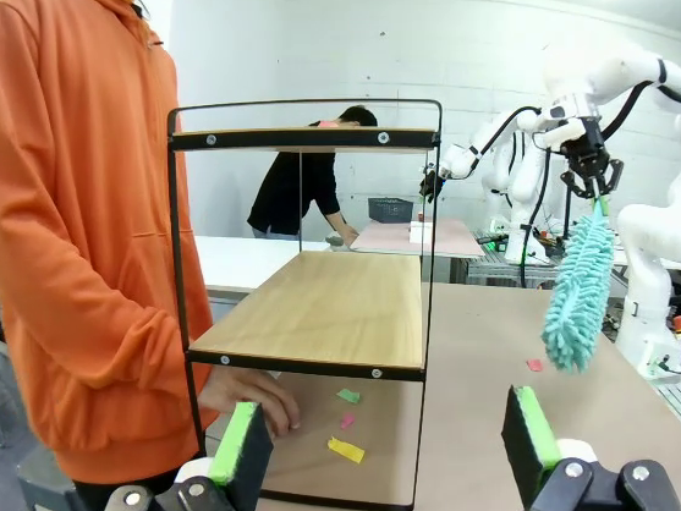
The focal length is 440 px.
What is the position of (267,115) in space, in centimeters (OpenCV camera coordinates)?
(-53.6, -102.2, 310.0)

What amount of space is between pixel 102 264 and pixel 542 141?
27.99 inches

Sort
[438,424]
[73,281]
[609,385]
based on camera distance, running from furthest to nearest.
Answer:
[609,385], [438,424], [73,281]

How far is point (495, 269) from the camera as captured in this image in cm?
199.7

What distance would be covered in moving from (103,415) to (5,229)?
0.816 feet

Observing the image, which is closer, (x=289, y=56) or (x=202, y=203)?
(x=202, y=203)

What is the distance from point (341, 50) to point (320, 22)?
0.310 metres

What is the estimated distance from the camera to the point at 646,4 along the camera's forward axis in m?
2.605

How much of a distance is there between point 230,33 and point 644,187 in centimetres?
348.6

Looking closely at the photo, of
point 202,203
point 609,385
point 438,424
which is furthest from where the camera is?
point 202,203

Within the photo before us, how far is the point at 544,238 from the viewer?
228.1cm

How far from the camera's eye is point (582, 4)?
2.954 m

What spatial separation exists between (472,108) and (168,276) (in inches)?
132.59

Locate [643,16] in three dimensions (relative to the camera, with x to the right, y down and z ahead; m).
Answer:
(2.654, -2.152, 2.843)

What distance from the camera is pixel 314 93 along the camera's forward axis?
11.394 ft

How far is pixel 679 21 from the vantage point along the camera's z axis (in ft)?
8.822

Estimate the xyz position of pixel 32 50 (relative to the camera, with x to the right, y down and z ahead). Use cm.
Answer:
(-31.8, -21.4, 34.3)

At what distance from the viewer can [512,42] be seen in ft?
10.579

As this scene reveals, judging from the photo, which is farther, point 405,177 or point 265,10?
point 405,177

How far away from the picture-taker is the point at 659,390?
0.777 metres

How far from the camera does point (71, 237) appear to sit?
0.414 m

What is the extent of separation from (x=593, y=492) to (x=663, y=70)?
890mm

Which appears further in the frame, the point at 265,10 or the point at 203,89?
the point at 265,10
